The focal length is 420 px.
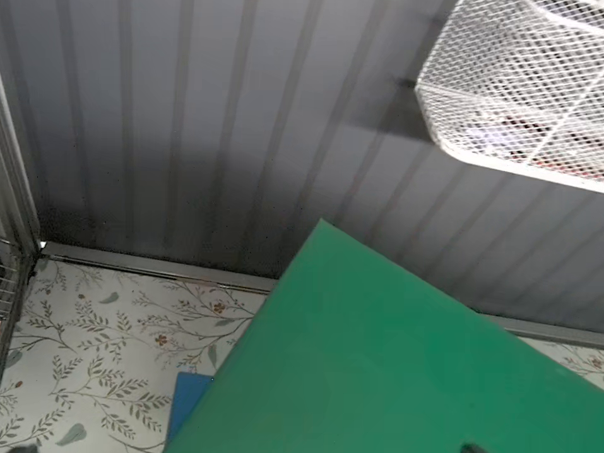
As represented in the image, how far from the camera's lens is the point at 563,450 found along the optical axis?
224 millimetres

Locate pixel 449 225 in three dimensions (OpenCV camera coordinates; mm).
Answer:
(193, -1, 611)

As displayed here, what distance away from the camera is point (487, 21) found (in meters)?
0.335

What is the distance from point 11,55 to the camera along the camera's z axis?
0.390 m

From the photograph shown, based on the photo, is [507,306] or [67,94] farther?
[507,306]

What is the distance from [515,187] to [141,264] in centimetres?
51.0

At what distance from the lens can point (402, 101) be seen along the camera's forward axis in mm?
465

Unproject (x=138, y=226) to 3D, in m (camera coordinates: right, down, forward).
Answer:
(-0.236, 0.000, 0.581)

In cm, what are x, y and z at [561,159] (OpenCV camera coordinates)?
(20.5, -5.1, 37.8)

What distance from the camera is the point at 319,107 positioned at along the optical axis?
463 mm

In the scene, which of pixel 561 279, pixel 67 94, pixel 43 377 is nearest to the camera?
pixel 67 94

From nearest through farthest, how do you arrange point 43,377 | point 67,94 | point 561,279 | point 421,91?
point 421,91
point 67,94
point 43,377
point 561,279

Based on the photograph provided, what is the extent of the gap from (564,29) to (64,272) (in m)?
0.586

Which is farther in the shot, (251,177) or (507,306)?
(507,306)

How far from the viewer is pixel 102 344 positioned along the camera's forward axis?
515 mm

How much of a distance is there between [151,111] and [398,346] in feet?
1.157

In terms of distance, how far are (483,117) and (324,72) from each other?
15.4 centimetres

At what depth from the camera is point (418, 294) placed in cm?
25.8

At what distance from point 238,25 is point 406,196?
0.293 meters

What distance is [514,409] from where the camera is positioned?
231 millimetres

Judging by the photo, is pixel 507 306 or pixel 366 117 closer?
pixel 366 117

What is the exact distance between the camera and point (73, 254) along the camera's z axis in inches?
22.90

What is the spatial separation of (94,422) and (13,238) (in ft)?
0.867
